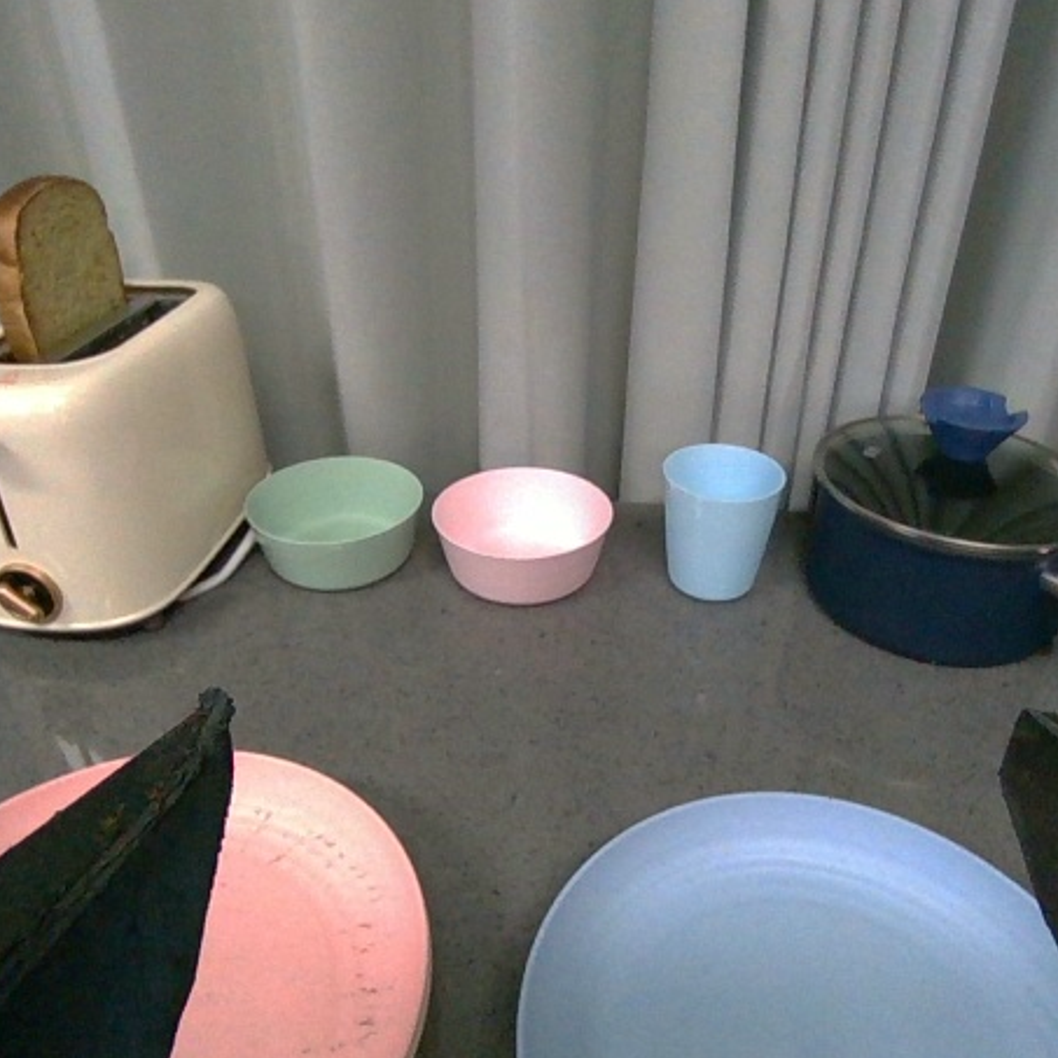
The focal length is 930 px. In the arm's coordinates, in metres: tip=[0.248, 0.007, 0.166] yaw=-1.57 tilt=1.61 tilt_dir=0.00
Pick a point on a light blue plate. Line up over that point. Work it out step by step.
Light blue plate: pixel (781, 935)
Going straight down, the gripper lands: below the picture
Gap right in the picture ≈ 0.087 m
Gap up in the picture ≈ 0.183 m
Picture right, in the arm's axes = (cos(yaw), sin(yaw)) = (cos(-1.57), sin(-1.57)) = (0.001, -1.000)
Picture up, in the arm's axes = (-sin(yaw), cos(yaw)) = (1.000, 0.001)
Move = gap right · picture right + gap up · picture up = 0.087 · (0.001, -1.000) + 0.183 · (1.000, 0.001) = (0.183, -0.087) m
New position = tip + move = (0.248, 0.007) + (0.183, -0.087) = (0.431, -0.080) m
Distance to move = √(0.183² + (-0.087)²) = 0.203 m
Lined up already (within 0.02 m)? 0.203 ≥ 0.02, so no
